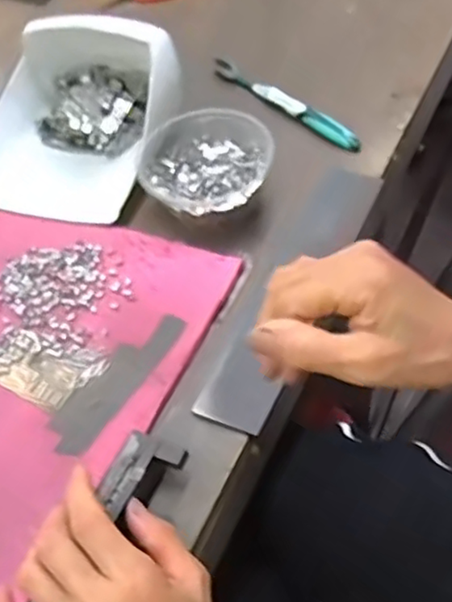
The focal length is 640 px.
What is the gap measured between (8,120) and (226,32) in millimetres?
239

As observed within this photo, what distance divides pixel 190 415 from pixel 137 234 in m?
0.167

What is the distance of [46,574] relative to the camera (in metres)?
0.331

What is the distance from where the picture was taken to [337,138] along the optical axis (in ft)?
1.864

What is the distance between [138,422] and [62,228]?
0.645 feet

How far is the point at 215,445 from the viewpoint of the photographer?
1.374ft

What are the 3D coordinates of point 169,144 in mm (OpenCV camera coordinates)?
(-46, -129, 546)

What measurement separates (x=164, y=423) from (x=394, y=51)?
447mm

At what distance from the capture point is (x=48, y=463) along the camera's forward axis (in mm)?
418

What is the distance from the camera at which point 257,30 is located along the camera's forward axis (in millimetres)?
687

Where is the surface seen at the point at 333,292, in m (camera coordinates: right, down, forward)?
(0.051, -0.004, 0.302)

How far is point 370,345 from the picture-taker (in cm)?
30.3

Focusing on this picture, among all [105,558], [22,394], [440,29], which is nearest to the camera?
[105,558]

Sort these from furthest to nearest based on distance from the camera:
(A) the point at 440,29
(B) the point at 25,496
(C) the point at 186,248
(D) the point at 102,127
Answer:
(A) the point at 440,29 > (D) the point at 102,127 > (C) the point at 186,248 > (B) the point at 25,496

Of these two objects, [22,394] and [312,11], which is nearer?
[22,394]

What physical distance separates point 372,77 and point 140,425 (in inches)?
15.81

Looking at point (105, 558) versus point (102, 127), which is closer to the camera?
point (105, 558)

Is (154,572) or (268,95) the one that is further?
(268,95)

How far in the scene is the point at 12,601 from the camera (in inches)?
13.42

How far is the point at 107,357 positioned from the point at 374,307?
0.736ft

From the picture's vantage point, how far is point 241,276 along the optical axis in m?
0.493

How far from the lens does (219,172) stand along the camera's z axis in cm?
53.9

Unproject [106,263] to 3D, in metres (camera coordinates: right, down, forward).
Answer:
(-0.093, -0.029, 0.512)
